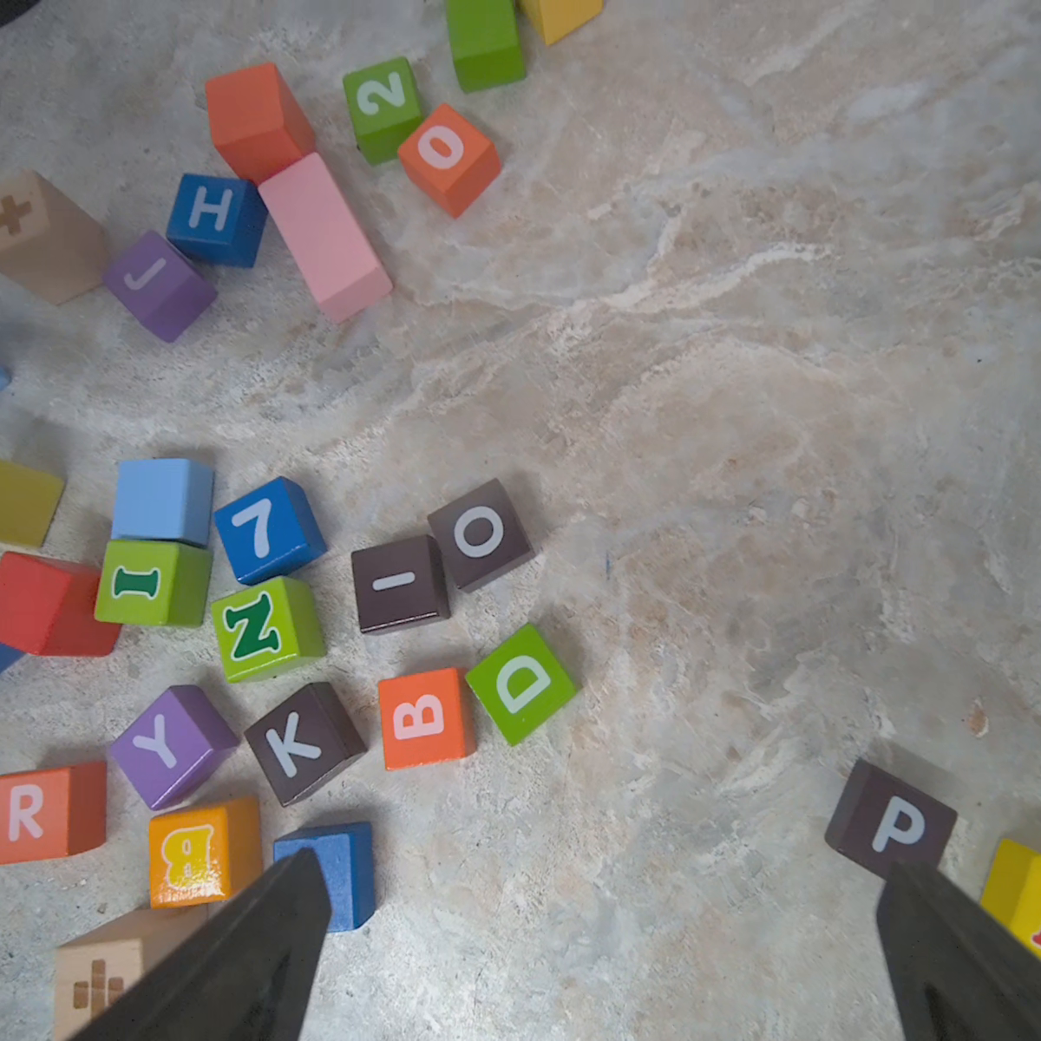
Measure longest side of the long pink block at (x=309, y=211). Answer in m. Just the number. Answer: 0.065
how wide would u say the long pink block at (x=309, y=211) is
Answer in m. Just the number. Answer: 0.030
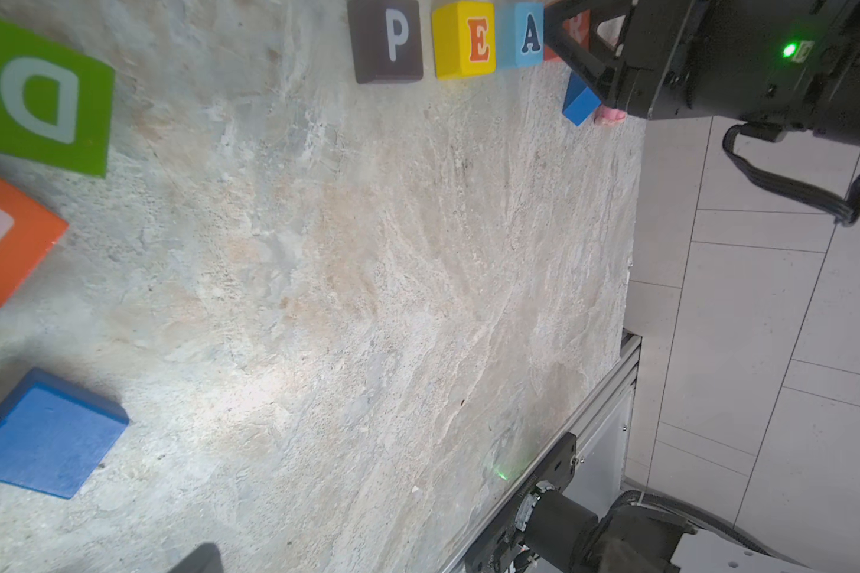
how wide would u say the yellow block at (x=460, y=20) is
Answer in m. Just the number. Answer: 0.032
